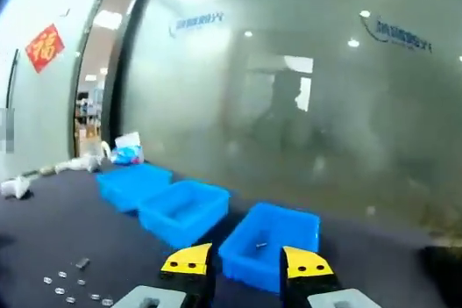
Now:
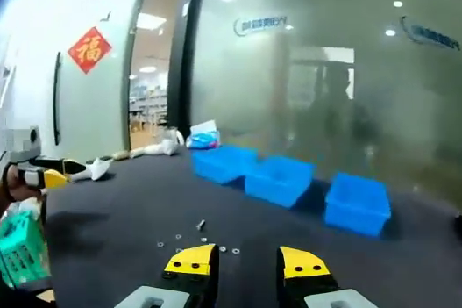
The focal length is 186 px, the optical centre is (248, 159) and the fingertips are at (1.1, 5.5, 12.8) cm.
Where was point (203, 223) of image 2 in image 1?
[87, 262]
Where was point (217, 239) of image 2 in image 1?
[96, 283]
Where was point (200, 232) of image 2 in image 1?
[81, 273]
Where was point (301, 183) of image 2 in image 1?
[212, 215]
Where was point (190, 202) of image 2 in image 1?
[84, 234]
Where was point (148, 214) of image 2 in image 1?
[45, 244]
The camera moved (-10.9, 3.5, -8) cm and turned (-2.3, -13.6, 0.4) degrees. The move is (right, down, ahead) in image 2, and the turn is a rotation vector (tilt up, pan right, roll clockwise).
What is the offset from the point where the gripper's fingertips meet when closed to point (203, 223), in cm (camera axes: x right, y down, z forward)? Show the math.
In image 1: (87, 262)
Lens distortion: too large to triangulate
Estimated depth ~ 28.7 cm
Right of the camera ~ -7.5 cm
Down from the camera ~ 10.5 cm
From the fingertips = (right, down, depth) - fingertips = (-7.5, 10.5, 28.7) - (1.1, 5.5, 12.8) = (-8.6, 5.0, 15.9) cm
Between the fingers? no
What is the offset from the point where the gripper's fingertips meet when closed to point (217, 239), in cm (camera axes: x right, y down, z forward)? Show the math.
In image 1: (96, 283)
Lens distortion: too large to triangulate
Estimated depth ~ 25.6 cm
Right of the camera ~ -4.6 cm
Down from the camera ~ 11.9 cm
From the fingertips = (right, down, depth) - fingertips = (-4.6, 11.9, 25.6) - (1.1, 5.5, 12.8) = (-5.7, 6.4, 12.8) cm
Between the fingers? no
